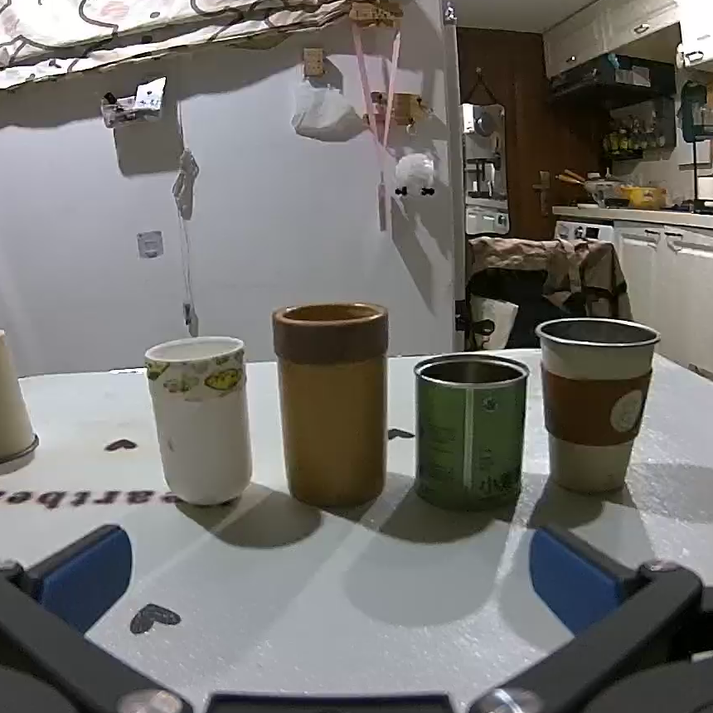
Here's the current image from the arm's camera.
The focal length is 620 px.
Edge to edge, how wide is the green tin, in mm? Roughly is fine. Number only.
67
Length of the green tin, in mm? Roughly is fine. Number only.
103
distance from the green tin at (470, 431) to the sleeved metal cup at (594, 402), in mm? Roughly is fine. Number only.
81
